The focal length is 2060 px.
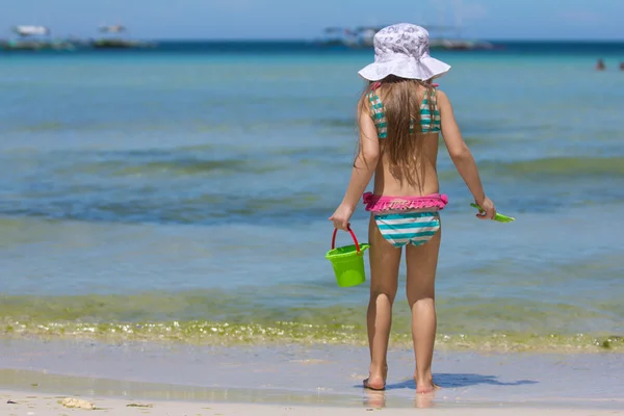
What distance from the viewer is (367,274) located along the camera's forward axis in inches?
560

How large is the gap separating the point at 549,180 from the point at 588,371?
53.8 feet

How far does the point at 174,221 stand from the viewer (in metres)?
19.4

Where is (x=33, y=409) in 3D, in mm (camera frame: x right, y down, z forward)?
(-1006, 727, 7430)

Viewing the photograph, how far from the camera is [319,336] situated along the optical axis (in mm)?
11648

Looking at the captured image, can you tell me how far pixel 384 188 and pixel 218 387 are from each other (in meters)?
1.24

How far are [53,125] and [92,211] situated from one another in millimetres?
23365

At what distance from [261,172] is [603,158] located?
610cm

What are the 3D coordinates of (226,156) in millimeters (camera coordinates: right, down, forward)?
(-1334, -801, 31969)

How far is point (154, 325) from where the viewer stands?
1205 cm

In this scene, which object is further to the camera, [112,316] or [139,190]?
[139,190]

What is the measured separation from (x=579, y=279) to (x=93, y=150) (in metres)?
20.3

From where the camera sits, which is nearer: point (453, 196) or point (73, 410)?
point (73, 410)

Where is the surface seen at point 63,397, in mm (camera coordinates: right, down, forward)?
(-975, 746, 8078)

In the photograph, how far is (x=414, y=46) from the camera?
27.7ft

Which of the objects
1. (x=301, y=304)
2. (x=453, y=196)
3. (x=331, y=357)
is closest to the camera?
(x=331, y=357)

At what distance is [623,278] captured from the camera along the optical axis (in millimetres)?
14328

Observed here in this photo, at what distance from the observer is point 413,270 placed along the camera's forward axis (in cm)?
883

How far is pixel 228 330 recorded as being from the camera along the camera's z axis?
1193 centimetres

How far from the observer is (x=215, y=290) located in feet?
44.8

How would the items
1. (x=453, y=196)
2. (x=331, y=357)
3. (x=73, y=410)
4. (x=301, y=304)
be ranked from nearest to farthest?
(x=73, y=410), (x=331, y=357), (x=301, y=304), (x=453, y=196)

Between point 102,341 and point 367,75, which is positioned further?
point 102,341

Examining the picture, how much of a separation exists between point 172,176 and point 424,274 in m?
18.4
